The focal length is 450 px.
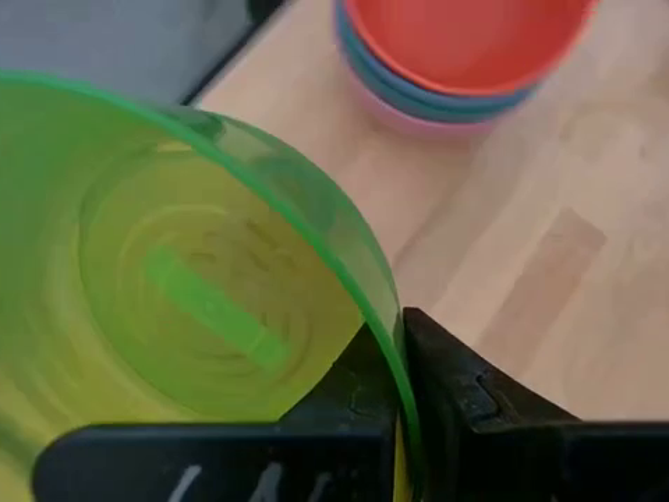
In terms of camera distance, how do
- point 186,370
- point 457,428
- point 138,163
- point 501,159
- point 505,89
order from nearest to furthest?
point 457,428, point 138,163, point 186,370, point 505,89, point 501,159

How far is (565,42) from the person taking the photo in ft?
0.83

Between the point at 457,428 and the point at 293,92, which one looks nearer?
the point at 457,428

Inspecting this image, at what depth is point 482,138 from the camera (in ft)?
1.35

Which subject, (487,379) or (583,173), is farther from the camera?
(583,173)

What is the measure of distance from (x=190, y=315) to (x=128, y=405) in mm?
39

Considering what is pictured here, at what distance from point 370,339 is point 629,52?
1.660ft

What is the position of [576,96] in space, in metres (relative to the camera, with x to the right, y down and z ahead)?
(0.236, -0.151, 0.425)

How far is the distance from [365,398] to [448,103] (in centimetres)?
23.3

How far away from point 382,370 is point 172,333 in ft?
0.34

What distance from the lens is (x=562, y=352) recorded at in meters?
0.38

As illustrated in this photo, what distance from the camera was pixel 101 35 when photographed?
121.4 centimetres

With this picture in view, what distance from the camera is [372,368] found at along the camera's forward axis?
0.241 ft

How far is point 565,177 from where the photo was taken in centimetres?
40.8

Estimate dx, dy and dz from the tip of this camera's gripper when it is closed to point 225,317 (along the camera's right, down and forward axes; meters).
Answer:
(-0.054, 0.002, 0.046)

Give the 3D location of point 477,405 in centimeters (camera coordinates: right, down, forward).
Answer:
(2.0, 2.1, 6.1)

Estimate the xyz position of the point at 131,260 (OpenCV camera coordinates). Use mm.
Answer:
(-66, 3, 151)

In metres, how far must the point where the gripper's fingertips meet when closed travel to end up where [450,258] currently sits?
0.29

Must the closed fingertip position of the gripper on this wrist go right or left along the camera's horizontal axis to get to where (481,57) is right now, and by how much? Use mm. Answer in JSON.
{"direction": "right", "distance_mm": 73}

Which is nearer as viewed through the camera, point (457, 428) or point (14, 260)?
point (457, 428)

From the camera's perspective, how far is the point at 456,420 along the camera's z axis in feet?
0.20

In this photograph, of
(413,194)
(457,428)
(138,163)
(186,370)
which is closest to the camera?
(457,428)

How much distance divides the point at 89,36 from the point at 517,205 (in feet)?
4.12

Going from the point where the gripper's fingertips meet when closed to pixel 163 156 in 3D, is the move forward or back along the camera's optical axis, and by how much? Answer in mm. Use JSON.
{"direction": "forward", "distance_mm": 31}

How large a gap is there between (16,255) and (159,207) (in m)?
0.04

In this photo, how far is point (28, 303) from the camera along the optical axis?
14.9 cm

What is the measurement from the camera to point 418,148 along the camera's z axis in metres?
0.36
